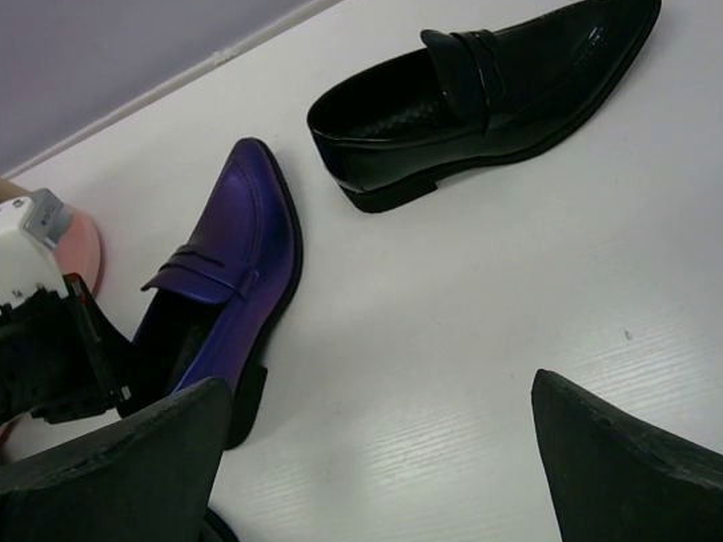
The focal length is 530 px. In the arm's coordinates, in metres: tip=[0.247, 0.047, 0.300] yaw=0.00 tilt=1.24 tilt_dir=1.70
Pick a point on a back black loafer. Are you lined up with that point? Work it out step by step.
Back black loafer: at (489, 89)
Going straight down, the gripper lands at: (523, 456)
Error right in the picture ≈ 0.012 m, ignoring height (the point only appears left of the landing spot because of the viewpoint)
Error up in the picture ≈ 0.260 m
Picture right, in the arm's axes = (cos(yaw), sin(yaw)) = (cos(0.00), sin(0.00)) = (1.000, 0.000)
Picture up, in the arm's axes = (-sin(yaw), cos(yaw)) = (0.000, 1.000)
Move = error right × picture right + error up × picture up = 0.012 × (1.000, 0.000) + 0.260 × (0.000, 1.000) = (0.012, 0.260) m
Target = tip + move = (0.247, 0.047) + (0.012, 0.260) = (0.259, 0.307) m
Distance to move = √(0.012² + 0.260²) = 0.260 m
Lined up (within 0.02 m)? 0.260 ≥ 0.02, so no
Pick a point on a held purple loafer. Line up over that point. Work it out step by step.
Held purple loafer: at (237, 263)
Going straight down, the gripper lands at: (523, 456)
Error right in the picture ≈ -0.218 m
Error up in the picture ≈ 0.166 m
Picture right, in the arm's axes = (cos(yaw), sin(yaw)) = (cos(0.00), sin(0.00)) = (1.000, 0.000)
Picture up, in the arm's axes = (-sin(yaw), cos(yaw)) = (0.000, 1.000)
Move = error right × picture right + error up × picture up = -0.218 × (1.000, 0.000) + 0.166 × (0.000, 1.000) = (-0.218, 0.166) m
Target = tip + move = (0.247, 0.047) + (-0.218, 0.166) = (0.029, 0.213) m
Distance to move = √((-0.218)² + 0.166²) = 0.274 m
Already lined up (within 0.02 m)? 0.274 ≥ 0.02, so no
